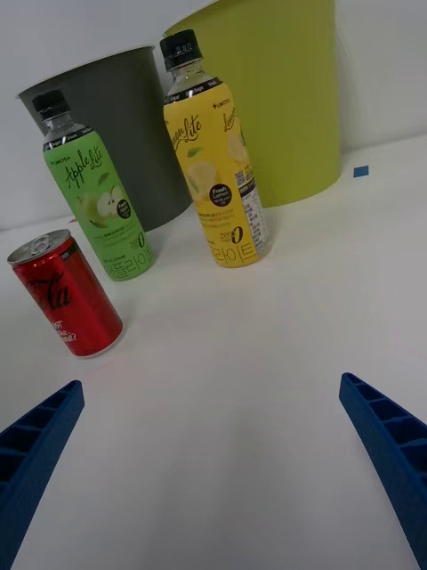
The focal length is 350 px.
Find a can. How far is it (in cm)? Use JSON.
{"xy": [57, 273], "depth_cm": 26.9}
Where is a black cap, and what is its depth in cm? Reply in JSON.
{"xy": [181, 48], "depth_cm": 27.1}
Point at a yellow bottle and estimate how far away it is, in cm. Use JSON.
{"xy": [202, 121], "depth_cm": 28.5}
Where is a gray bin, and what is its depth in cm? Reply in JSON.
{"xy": [126, 101], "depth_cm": 44.6}
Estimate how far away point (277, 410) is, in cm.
20.9
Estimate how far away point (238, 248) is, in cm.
34.8
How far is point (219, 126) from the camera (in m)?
0.290
